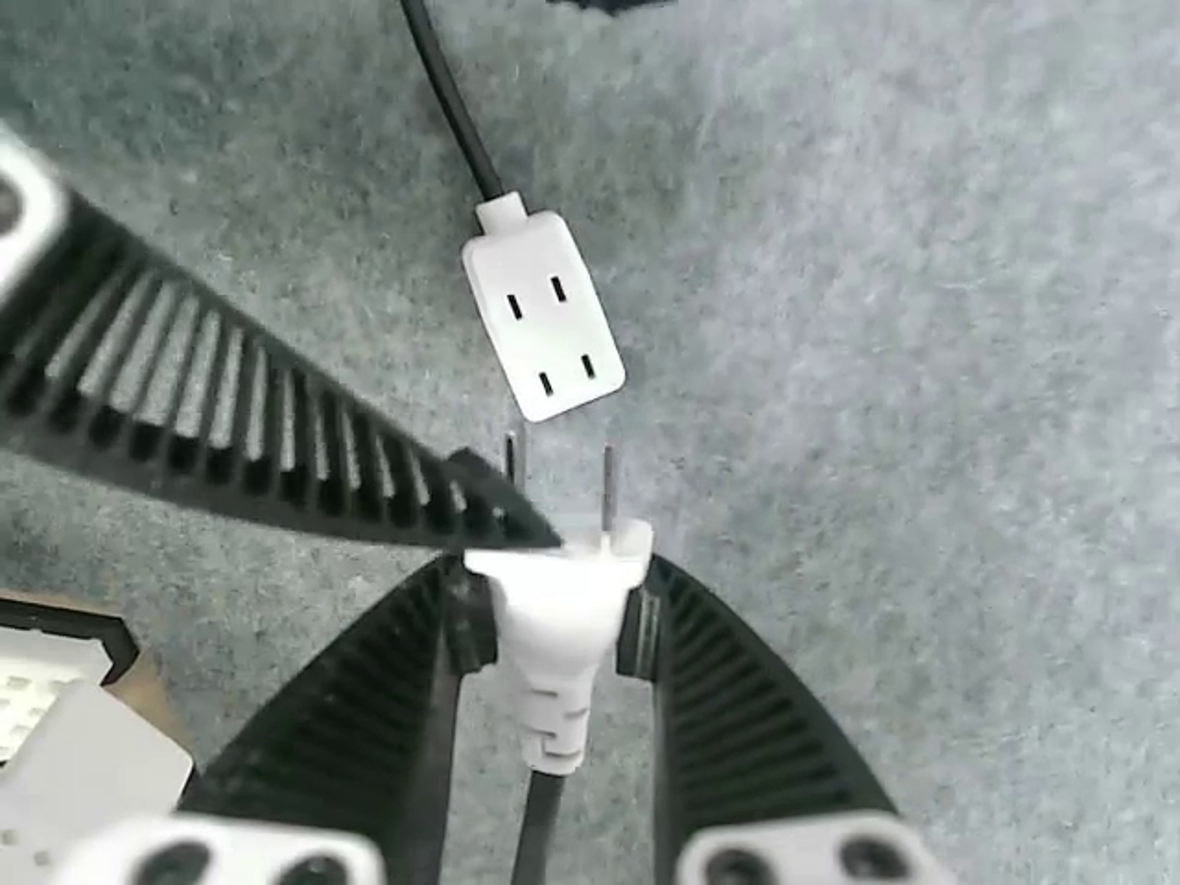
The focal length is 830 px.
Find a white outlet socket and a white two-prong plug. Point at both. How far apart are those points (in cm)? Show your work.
White outlet socket: at (541, 321), depth: about 21.4 cm
White two-prong plug: at (548, 638), depth: about 11.4 cm
Offset in the image plane: about 5.9 cm
Depth offset = 21.4 - 11.4 = 10.0 cm
Straight-line distance = sqrt(offset in the image plane^2 + depth offset^2) = sqrt(5.9^2 + 10.0^2) = 11.6 cm
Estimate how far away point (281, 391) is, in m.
0.091
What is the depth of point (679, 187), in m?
0.226
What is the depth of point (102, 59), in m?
0.199
